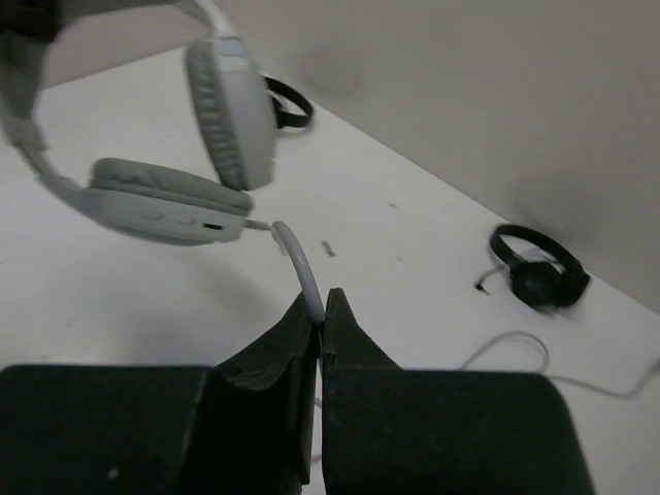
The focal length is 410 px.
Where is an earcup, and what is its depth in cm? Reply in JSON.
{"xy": [113, 174], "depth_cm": 28.1}
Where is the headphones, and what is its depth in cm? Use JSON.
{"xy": [541, 286], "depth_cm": 62.2}
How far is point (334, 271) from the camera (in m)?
0.591
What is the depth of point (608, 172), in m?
0.629
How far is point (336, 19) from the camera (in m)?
0.726
